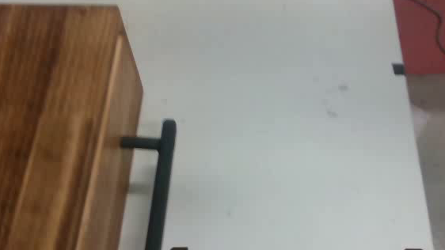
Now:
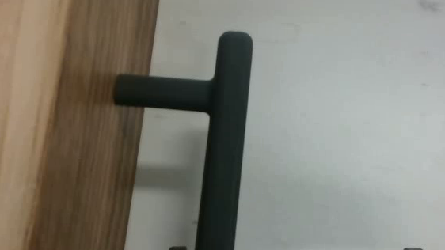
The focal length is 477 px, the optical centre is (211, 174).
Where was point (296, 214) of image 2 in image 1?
[276, 205]
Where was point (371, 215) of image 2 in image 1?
[312, 205]
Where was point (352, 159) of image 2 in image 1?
[302, 180]
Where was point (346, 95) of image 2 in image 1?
[297, 151]
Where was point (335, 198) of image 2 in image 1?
[294, 198]
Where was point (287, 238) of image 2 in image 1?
[272, 216]
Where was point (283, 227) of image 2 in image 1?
[270, 211]
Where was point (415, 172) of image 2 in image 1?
[331, 185]
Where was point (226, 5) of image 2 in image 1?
[238, 111]
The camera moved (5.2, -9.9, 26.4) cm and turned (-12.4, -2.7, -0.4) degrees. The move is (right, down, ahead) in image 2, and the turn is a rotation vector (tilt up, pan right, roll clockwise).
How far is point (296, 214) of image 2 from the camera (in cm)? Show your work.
In image 1: (276, 205)
Lens distortion: small
With the camera's turn undone = (276, 205) rotated by (12.4, 2.7, 0.4) degrees = (300, 102)
Disparity in y = 102 − 214 = -112 px
Pixels from centre = 102 − 174 = -72 px
Depth = (focal length × move down − pixels from centre × move ahead) ÷ disparity = (477 × (-9.9) − (-72) × 26.4) ÷ (-112) = (-4722.3 − (-1900.8)) ÷ (-112) = -2821.5 ÷ (-112) = 25.2 cm
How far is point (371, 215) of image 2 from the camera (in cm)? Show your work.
In image 1: (312, 205)
Lens distortion: small
With the camera's turn undone = (312, 205) rotated by (12.4, 2.7, 0.4) degrees = (337, 102)
Disparity in y = 102 − 215 = -113 px
Pixels from centre = 102 − 174 = -72 px
Depth = (focal length × move down − pixels from centre × move ahead) ÷ disparity = (477 × (-9.9) − (-72) × 26.4) ÷ (-113) = (-4722.3 − (-1900.8)) ÷ (-113) = -2821.5 ÷ (-113) = 25.0 cm
